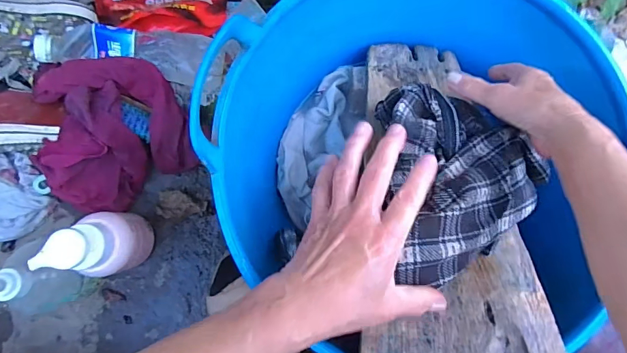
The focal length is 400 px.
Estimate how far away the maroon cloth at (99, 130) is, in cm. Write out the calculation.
Edge pixels: (33, 158), (198, 159)
Physical size ≈ 20.1 cm
Apparent size = √((198 - 33)² + (159 - 158)²) = 165 px
Depth = focal length × physical size / apparent size = 400 × 20.1 / 165 = 48.7 cm
